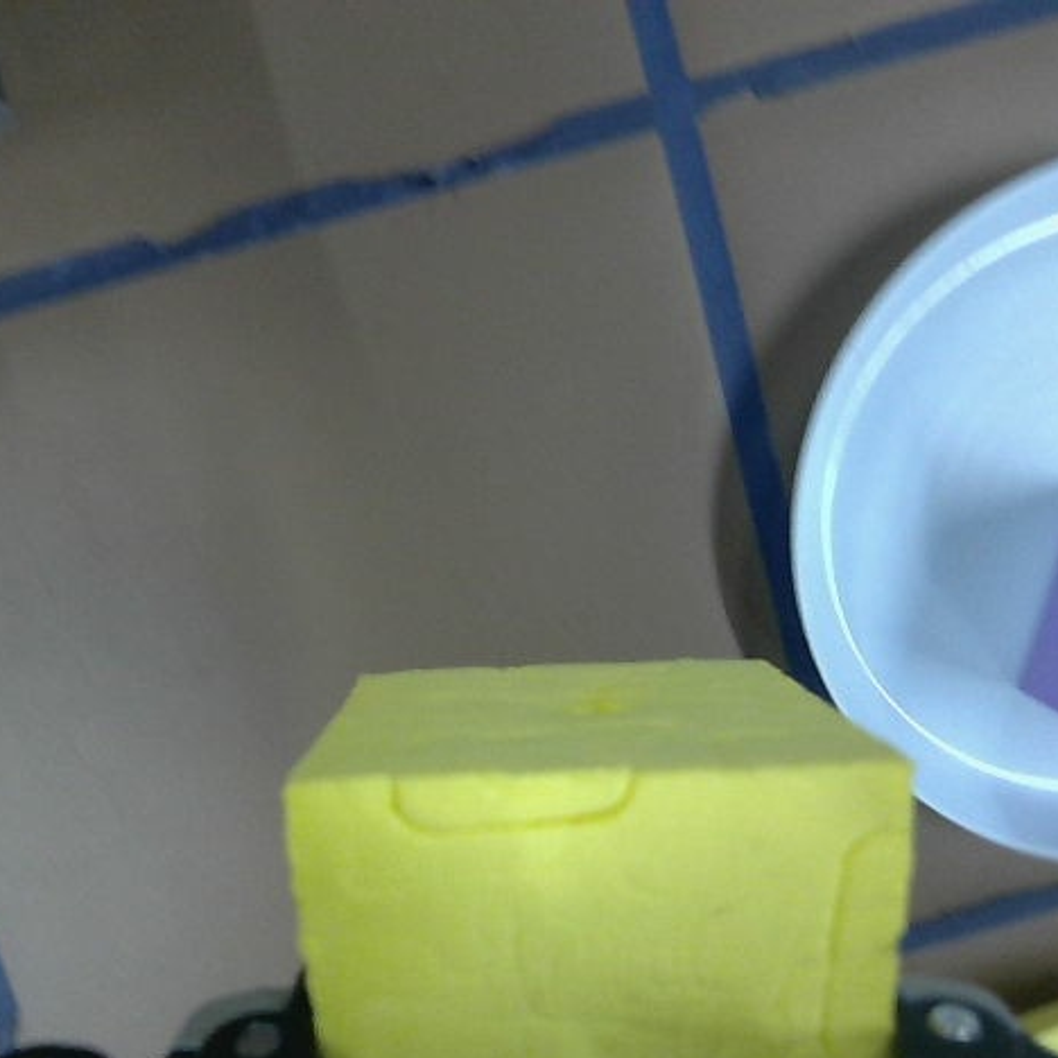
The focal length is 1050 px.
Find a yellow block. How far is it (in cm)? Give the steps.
Position in the image: (600, 873)
Opposite edges: (290, 872), (912, 872)
Apparent size = 912 − 290 = 622 px
Physical size ≈ 6.1 cm
Distance = focal length × physical size ÷ apparent size = 1050 × 6.1 ÷ 622 = 10.3 cm
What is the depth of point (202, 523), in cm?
28.1
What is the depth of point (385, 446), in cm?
27.8
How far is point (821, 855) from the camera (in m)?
0.102
